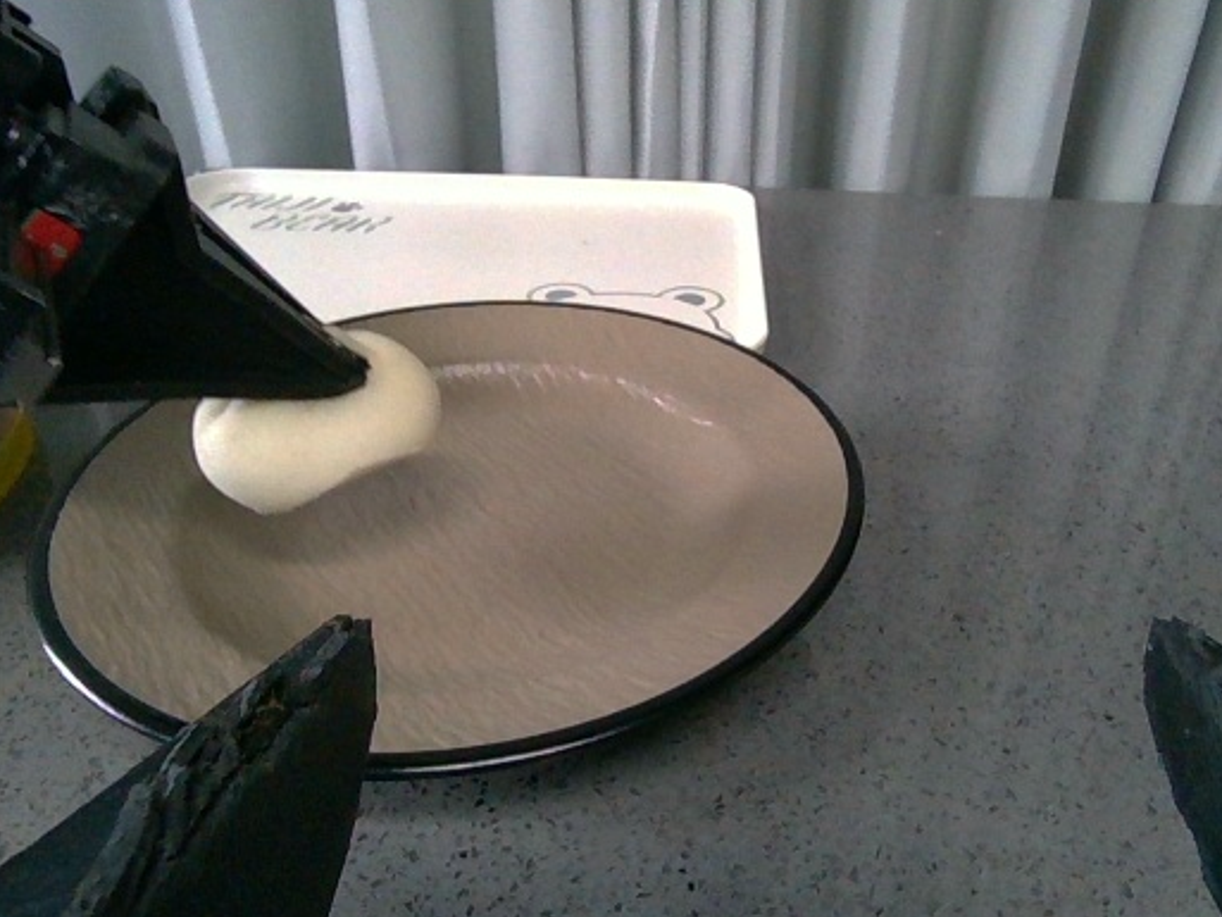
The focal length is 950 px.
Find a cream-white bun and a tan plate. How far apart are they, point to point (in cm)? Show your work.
Cream-white bun: pixel (272, 456), depth: about 24.7 cm
Tan plate: pixel (627, 510), depth: about 30.2 cm
Gap in the image plane: about 9.3 cm
Depth gap = 30.2 - 24.7 = 5.5 cm
Straight-line distance = sqrt(gap in the image plane^2 + depth gap^2) = sqrt(9.3^2 + 5.5^2) = 10.8 cm
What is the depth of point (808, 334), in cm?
47.4
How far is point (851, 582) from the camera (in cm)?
30.4
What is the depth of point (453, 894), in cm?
20.9
